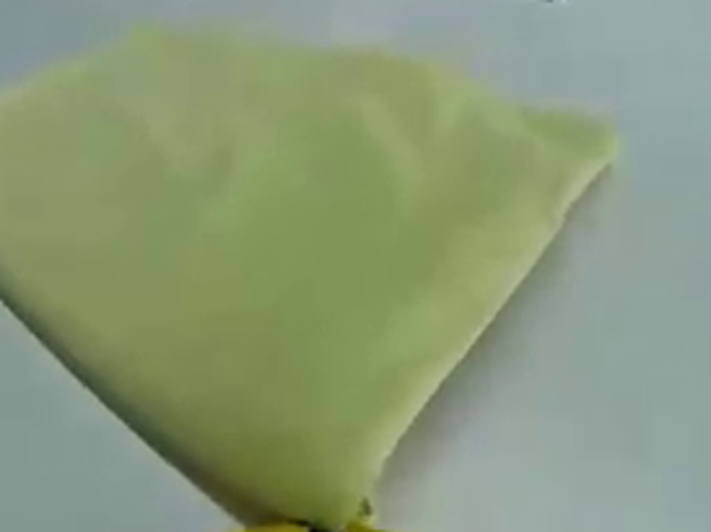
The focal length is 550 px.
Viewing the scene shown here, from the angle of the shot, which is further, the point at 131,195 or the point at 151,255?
the point at 131,195

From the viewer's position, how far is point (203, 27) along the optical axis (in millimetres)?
374

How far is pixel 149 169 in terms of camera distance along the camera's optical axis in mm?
218

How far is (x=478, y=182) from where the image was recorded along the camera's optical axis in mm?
190

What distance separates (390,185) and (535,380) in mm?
86

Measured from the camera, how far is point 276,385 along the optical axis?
14.0cm

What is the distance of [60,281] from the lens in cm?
17.7

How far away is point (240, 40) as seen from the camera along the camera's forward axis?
321mm

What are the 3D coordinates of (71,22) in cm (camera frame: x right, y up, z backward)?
(-29.1, 25.6, -47.5)

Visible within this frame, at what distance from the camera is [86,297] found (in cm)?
17.0

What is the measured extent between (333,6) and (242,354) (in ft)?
1.114

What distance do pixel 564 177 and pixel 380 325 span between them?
0.312ft

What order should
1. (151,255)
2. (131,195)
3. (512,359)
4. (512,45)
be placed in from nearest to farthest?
(512,359) → (151,255) → (131,195) → (512,45)

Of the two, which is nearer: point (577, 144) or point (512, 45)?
point (577, 144)

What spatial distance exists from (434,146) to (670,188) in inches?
3.89

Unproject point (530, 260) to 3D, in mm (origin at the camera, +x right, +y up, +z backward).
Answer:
(55, 2, -166)

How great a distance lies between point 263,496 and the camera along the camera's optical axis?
4.69 inches

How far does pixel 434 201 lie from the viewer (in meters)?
0.185

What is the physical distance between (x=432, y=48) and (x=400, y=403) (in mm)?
254

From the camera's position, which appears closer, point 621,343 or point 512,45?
point 621,343

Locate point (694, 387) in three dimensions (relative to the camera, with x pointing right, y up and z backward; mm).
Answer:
(97, -34, -132)

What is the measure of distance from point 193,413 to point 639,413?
119mm

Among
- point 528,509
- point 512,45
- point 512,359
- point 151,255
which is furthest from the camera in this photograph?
point 512,45
